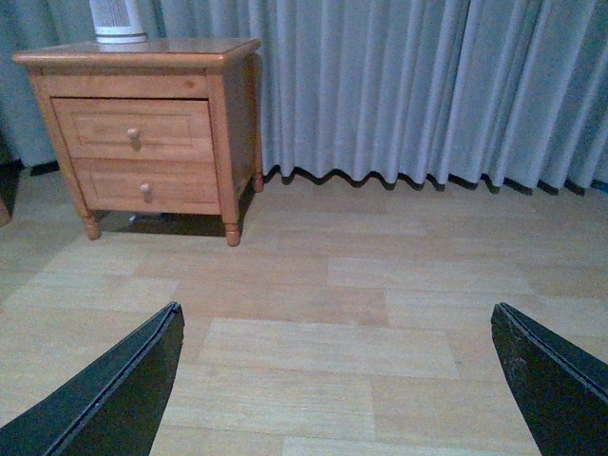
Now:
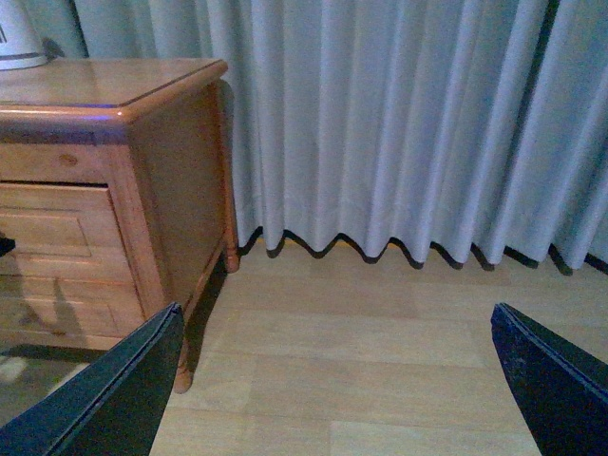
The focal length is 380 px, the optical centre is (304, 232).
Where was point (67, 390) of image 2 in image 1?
on the gripper
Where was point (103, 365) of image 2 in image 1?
on the gripper
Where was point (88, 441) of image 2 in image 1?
on the gripper
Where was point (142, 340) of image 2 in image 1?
on the gripper
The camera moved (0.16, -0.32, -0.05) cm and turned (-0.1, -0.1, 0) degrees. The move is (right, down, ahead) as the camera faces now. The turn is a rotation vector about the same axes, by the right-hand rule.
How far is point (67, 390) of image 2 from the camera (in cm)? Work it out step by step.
In image 1: it moves with the camera, so can't triangulate
Depth by eye ≈ 6.8 cm
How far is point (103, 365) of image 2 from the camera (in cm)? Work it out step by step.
In image 1: it moves with the camera, so can't triangulate
Depth by eye ≈ 7.5 cm
